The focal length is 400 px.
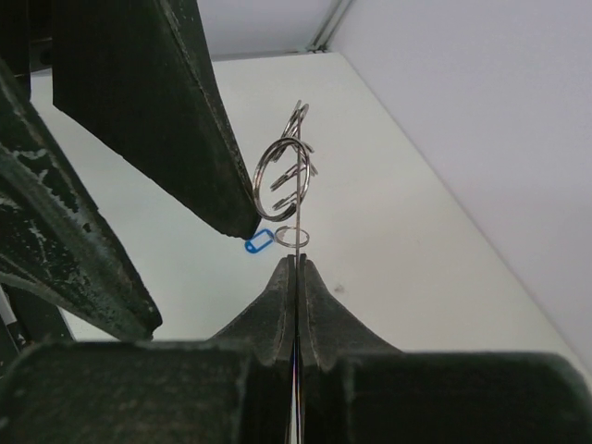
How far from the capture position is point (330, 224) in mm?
626

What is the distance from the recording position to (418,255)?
0.68 metres

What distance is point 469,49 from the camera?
2.300ft

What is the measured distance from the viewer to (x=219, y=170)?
0.361ft

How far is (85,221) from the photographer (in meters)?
0.07

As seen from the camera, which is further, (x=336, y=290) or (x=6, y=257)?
(x=336, y=290)

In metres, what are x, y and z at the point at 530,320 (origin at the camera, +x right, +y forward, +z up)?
(0.433, 0.726, -0.182)

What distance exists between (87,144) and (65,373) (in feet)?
1.80

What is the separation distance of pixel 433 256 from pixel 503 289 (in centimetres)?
16.7

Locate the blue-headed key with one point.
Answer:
(259, 244)

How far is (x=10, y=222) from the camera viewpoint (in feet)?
0.26

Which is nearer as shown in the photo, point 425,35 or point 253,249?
point 253,249

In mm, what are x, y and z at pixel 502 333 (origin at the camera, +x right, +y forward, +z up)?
(356, 677, -192)

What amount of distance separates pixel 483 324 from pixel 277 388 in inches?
28.21

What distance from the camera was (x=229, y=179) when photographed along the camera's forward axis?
110mm

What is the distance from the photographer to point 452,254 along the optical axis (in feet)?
2.37

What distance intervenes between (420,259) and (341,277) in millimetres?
172

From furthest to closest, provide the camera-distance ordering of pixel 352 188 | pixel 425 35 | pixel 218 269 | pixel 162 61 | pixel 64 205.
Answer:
1. pixel 425 35
2. pixel 352 188
3. pixel 218 269
4. pixel 162 61
5. pixel 64 205

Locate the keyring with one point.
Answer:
(299,198)
